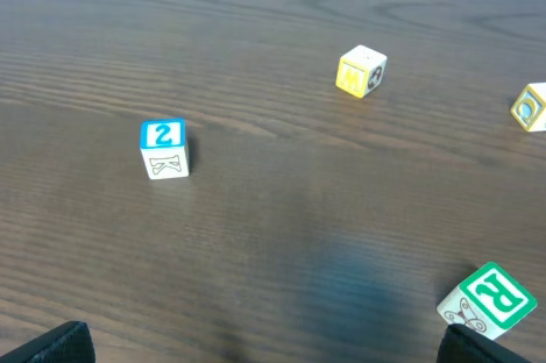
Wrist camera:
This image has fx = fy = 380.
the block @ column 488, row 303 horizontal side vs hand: right
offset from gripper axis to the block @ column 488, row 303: 11.5 centimetres right, then 5.4 centimetres down
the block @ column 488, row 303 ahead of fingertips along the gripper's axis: 8.0 centimetres
